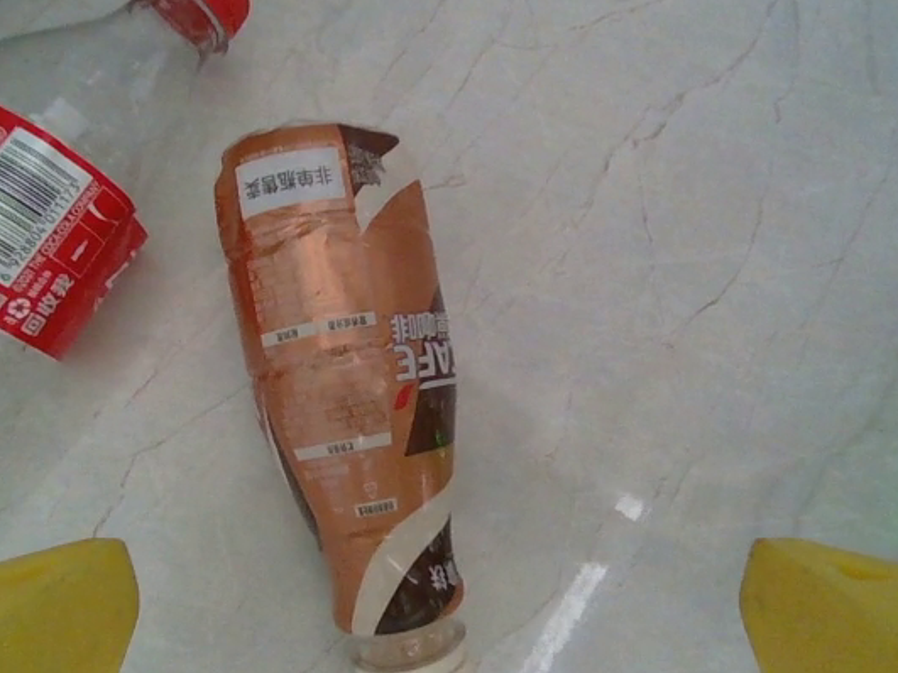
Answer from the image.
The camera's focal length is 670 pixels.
Operator: which way does the brown bottle seen at (350,440) need to move to get to the red-label bottle seen at (4,237)? left or right? Return JSON.
Robot: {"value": "left"}
Operator: Would a 2 in advance of the gripper leave its fingertips short of the spot where they're even with the red-label bottle seen at (4,237)? Return JSON.
Robot: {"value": true}
Operator: In the camera image, is the red-label bottle seen at (4,237) up or down from the brown bottle seen at (350,440)? Return JSON.
Robot: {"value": "up"}
